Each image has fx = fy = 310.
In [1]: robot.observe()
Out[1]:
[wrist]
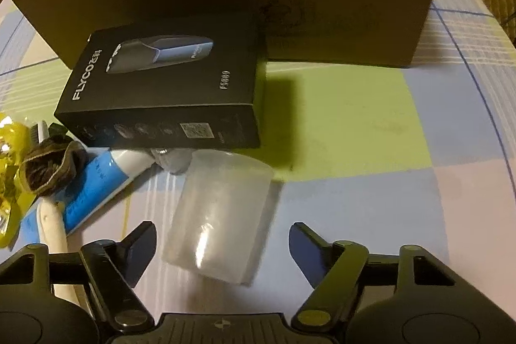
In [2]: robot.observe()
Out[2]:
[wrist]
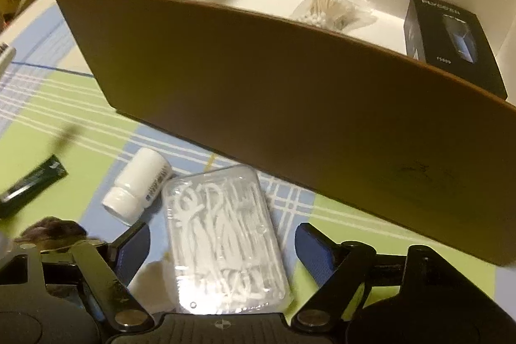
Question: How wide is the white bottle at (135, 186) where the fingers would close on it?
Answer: 1.1 inches.

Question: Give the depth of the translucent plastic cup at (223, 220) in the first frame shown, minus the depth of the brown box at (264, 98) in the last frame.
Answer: 1.8 inches.

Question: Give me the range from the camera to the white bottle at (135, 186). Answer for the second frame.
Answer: 7.4 inches.

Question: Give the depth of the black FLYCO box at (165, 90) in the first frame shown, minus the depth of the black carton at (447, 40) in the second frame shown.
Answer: -1.3 inches.

